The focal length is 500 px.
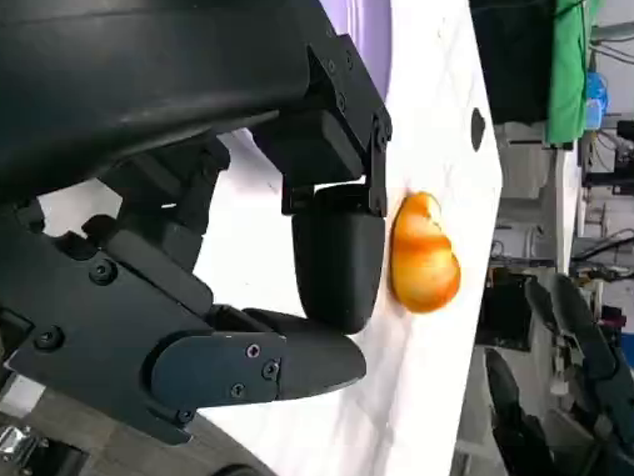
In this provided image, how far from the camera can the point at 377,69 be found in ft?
1.058

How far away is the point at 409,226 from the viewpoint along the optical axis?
39.6 centimetres

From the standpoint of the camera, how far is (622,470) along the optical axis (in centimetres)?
24.8

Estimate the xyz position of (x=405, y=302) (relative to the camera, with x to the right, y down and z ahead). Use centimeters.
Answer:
(7.2, 5.3, 40.0)

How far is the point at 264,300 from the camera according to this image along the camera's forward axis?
0.259 m

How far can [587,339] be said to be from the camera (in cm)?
27.4

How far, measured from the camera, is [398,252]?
394 mm

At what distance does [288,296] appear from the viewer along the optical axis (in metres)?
0.277

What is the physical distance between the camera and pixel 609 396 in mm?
264

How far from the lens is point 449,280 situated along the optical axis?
1.286ft
